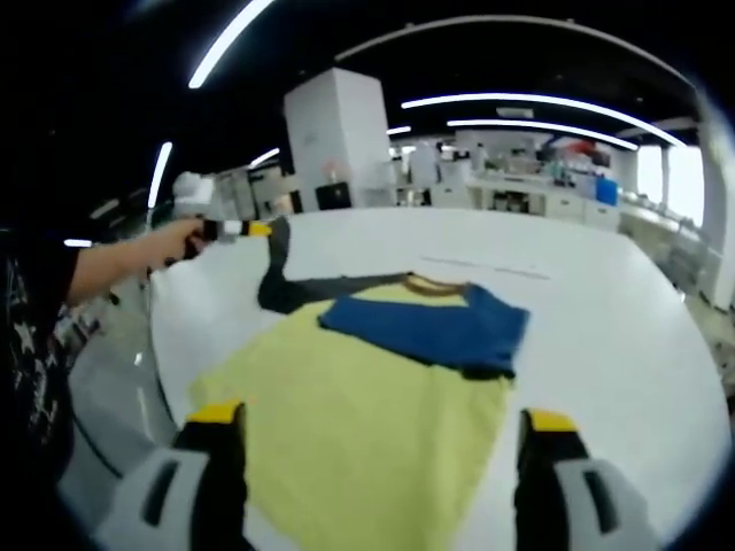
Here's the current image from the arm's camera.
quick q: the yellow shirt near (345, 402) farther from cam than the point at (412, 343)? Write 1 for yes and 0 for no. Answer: 0
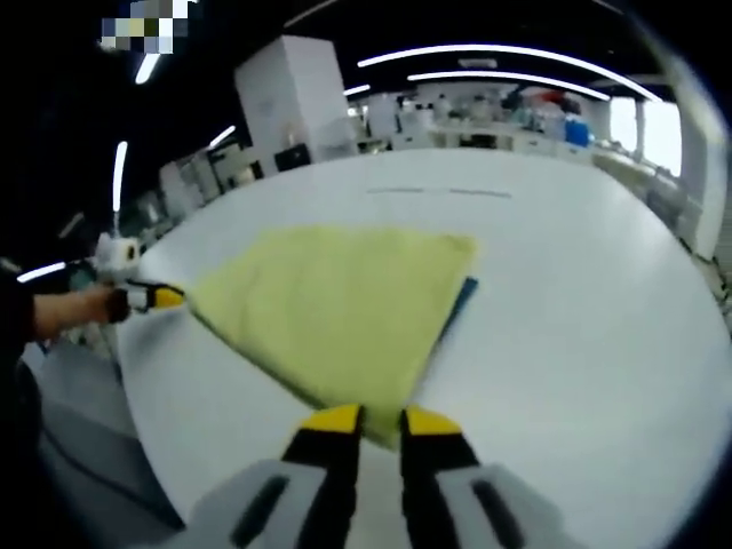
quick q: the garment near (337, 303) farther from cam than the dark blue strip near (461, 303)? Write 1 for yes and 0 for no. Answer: 1
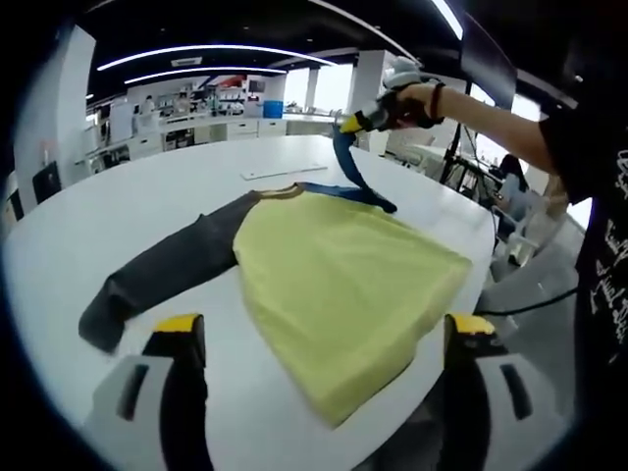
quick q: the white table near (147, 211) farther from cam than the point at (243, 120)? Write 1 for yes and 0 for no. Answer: 0
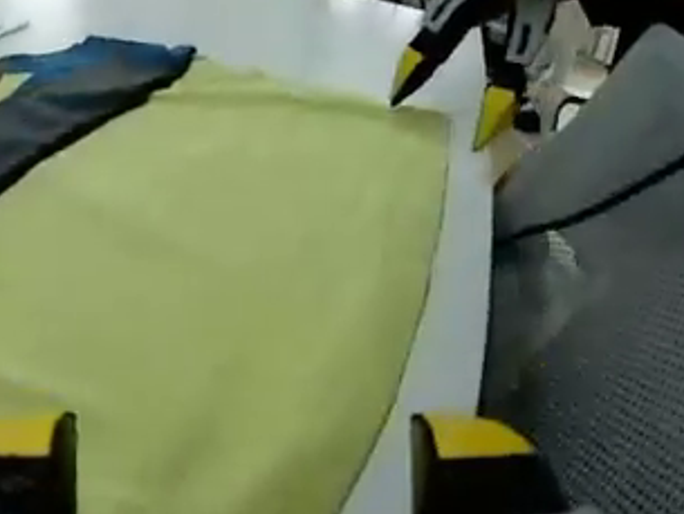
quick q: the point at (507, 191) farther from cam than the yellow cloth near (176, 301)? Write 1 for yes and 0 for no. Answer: 1
